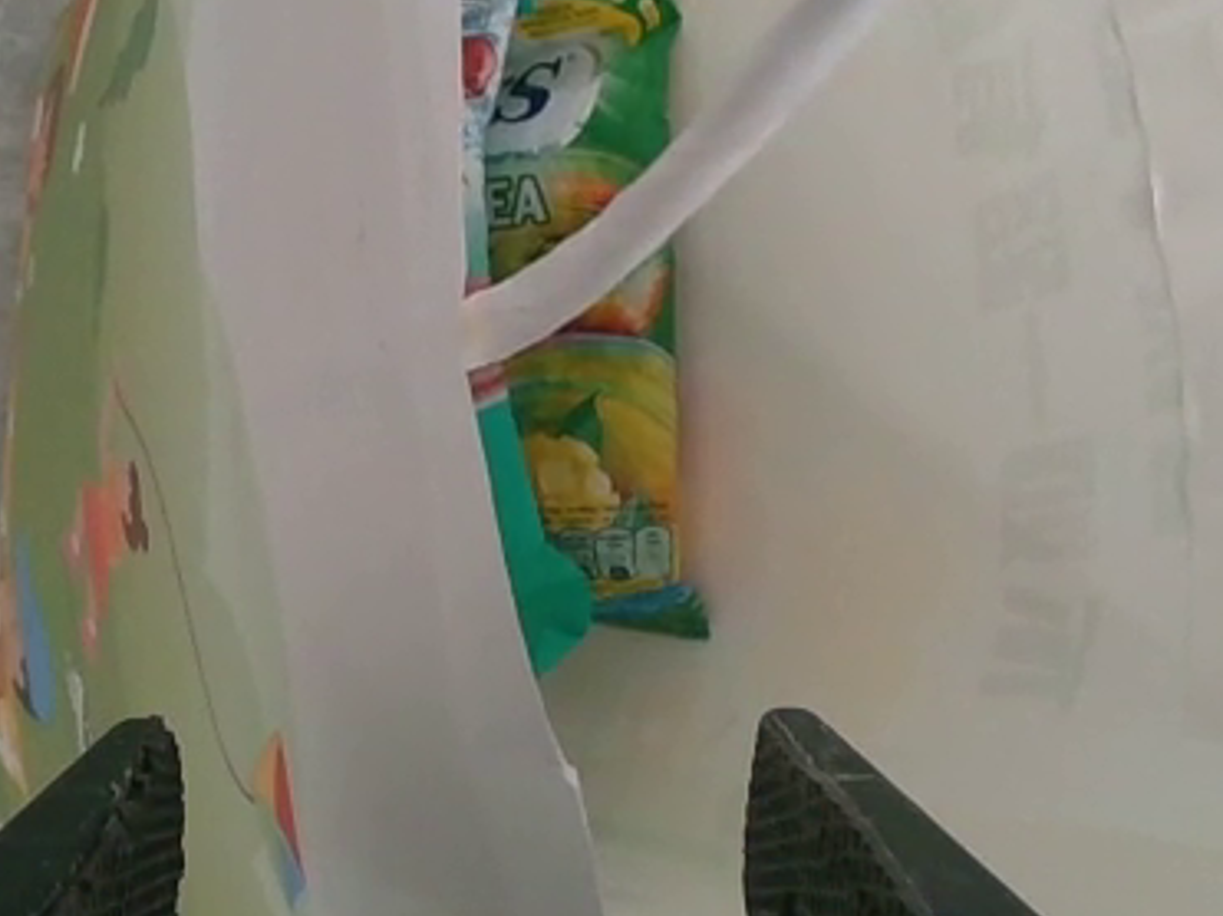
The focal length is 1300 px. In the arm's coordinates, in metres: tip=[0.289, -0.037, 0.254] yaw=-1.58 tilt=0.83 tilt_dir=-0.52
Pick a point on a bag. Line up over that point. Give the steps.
Bag: pixel (1092, 337)
Where the gripper would land: (465, 780)
Error right in the image ≈ 0.144 m
Error up in the image ≈ 0.057 m
Image right, in the arm's axes = (cos(yaw), sin(yaw)) = (cos(-1.58), sin(-1.58)) = (-0.009, -1.000)
Image up, in the arm's axes = (-sin(yaw), cos(yaw)) = (1.000, -0.009)
Move = error right * image right + error up * image up = 0.144 * (-0.009, -1.000) + 0.057 * (1.000, -0.009) = (0.056, -0.145) m
New position = tip + move = (0.289, -0.037) + (0.056, -0.145) = (0.345, -0.182) m
Length of the move = sqrt(0.056^2 + (-0.145)^2) = 0.155 m
Already lined up (within 0.02 m)? 0.155 >= 0.02, so no
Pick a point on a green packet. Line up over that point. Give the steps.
Green packet: pixel (578, 130)
Where the gripper would land: (465, 780)
Error right in the image ≈ 0.105 m
Error up in the image ≈ 0.120 m
Image right, in the arm's axes = (cos(yaw), sin(yaw)) = (cos(-1.58), sin(-1.58)) = (-0.009, -1.000)
Image up, in the arm's axes = (-sin(yaw), cos(yaw)) = (1.000, -0.009)
Move = error right * image right + error up * image up = 0.105 * (-0.009, -1.000) + 0.120 * (1.000, -0.009) = (0.119, -0.106) m
New position = tip + move = (0.289, -0.037) + (0.119, -0.106) = (0.408, -0.143) m
Length of the move = sqrt(0.119^2 + (-0.106)^2) = 0.159 m
Already lined up (within 0.02 m)? 0.159 >= 0.02, so no
